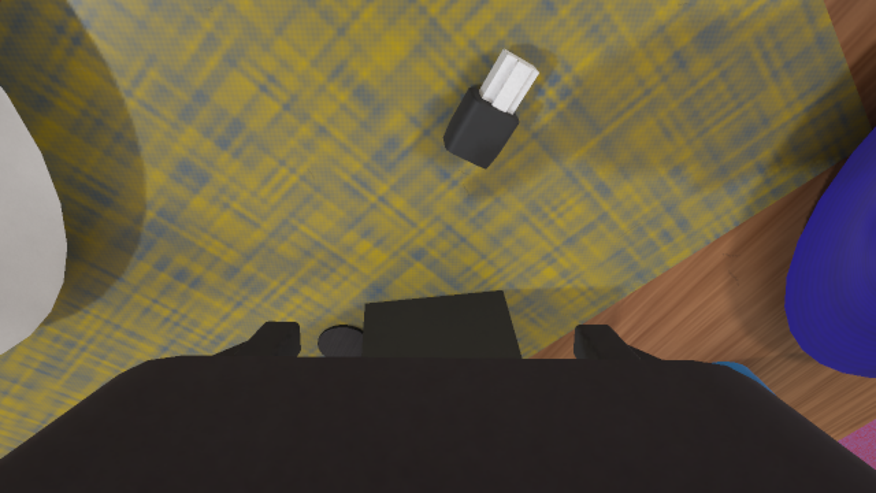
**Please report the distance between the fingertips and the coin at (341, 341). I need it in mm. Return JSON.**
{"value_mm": 110}

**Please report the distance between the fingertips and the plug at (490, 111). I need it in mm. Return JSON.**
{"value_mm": 72}

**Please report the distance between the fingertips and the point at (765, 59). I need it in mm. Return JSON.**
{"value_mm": 143}

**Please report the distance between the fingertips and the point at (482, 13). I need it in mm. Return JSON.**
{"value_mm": 97}

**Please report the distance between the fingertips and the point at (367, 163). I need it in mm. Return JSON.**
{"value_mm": 76}

